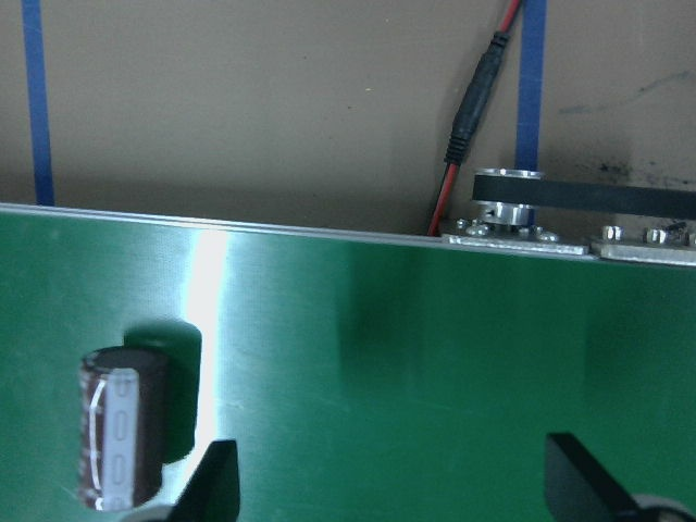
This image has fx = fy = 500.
camera to the spot at pixel (122,124) distance pls
In mm, please. Just the number.
251
Distance of the spot at pixel (538,382) from the lens in mm? Just the number.
178
Can you tell how far the spot at pixel (319,140) is from the camera in mm? Just the number.
240
Give me the depth of the spot at pixel (8,75). In mm, please. Just the number.
254
